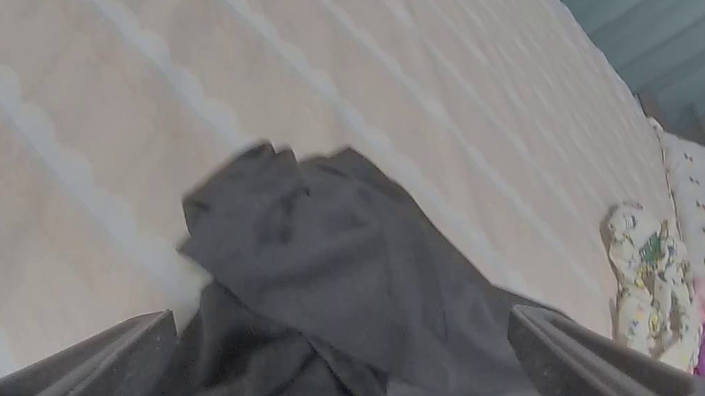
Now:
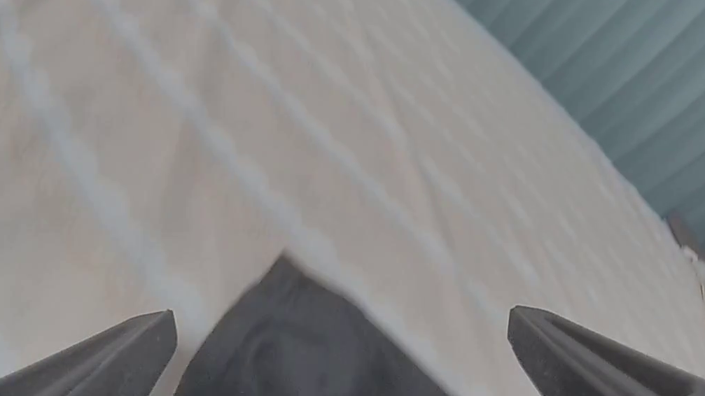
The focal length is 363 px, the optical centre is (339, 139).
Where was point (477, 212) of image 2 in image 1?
[437, 6]
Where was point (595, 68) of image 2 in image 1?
out of view
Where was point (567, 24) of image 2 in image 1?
out of view
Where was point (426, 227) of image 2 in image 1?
[394, 2]
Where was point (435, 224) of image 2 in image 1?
[401, 2]
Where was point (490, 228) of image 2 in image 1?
[447, 19]
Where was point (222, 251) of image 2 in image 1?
out of view
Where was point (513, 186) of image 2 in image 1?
[472, 2]
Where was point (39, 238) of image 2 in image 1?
out of view
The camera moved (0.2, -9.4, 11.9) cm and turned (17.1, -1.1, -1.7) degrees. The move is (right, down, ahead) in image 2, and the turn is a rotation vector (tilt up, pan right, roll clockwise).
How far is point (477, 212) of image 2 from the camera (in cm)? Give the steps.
Match in image 1: (437, 6)
Lens distortion: too large to triangulate
Depth by eye ≈ 31.6 cm
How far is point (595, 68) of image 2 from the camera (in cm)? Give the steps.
Match in image 1: out of view, so can't triangulate
Depth by eye ≈ 111.6 cm
